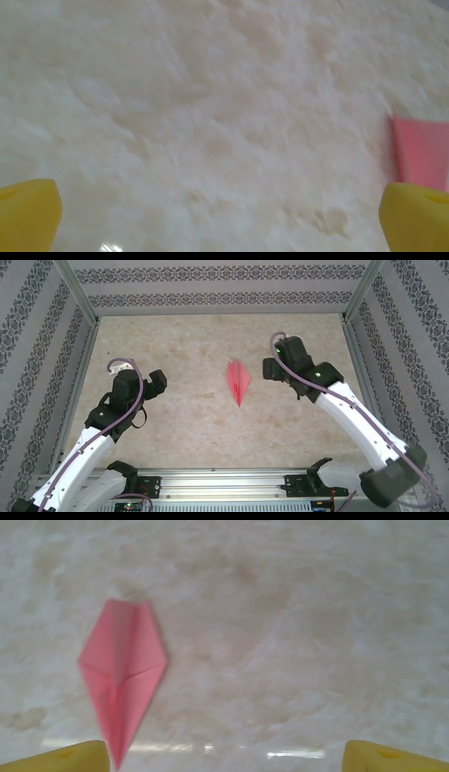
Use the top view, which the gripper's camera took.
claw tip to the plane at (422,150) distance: 14.8 in
